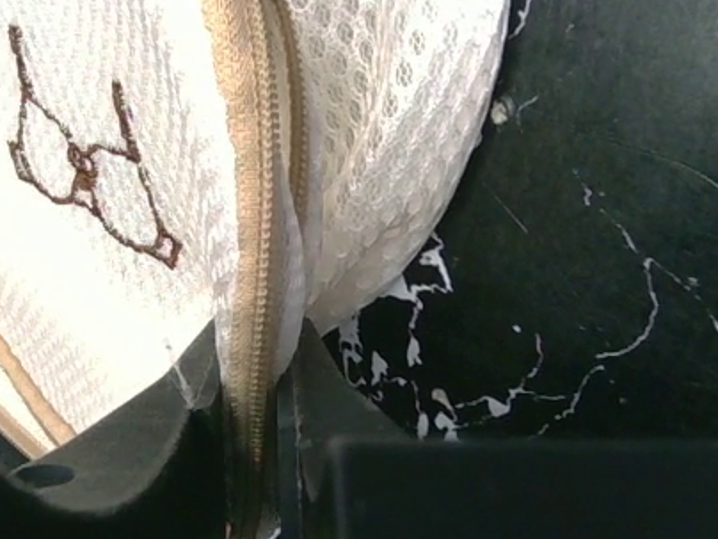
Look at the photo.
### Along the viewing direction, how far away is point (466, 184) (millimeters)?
I'd say 137 mm.

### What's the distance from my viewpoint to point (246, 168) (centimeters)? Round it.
Around 9 cm.

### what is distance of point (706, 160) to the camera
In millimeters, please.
Estimated at 116 mm.

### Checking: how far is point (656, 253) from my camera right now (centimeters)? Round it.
Its depth is about 12 cm.

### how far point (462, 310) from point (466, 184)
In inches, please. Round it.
They're about 1 in apart.

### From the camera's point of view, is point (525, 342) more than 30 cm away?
No

